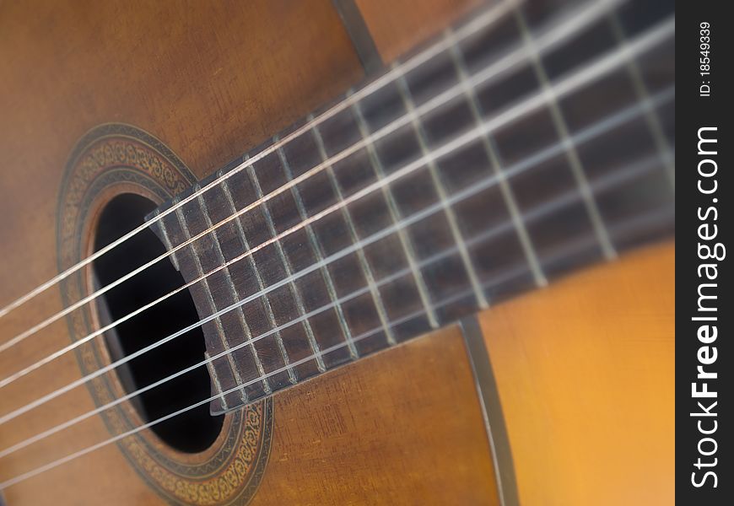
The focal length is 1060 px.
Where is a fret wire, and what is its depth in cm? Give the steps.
Location: (496, 164)
Edge pixels: (448, 28), (542, 286)
Apparent size = sqrt((542 - 448)^2 + (286 - 28)^2) = 275 px
Physical size: about 5.7 cm
Depth = focal length * physical size / apparent size = 1060 * 5.7 / 275 = 22.0 cm
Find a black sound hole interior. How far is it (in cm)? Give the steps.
Location: (154, 328)
Edge pixels: (114, 199), (192, 452)
Apparent size = sqrt((192 - 114)^2 + (452 - 199)^2) = 265 px
Physical size: about 8.7 cm
Depth = focal length * physical size / apparent size = 1060 * 8.7 / 265 = 34.8 cm
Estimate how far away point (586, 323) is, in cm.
23.2
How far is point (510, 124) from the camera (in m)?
0.217
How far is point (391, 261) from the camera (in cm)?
24.2
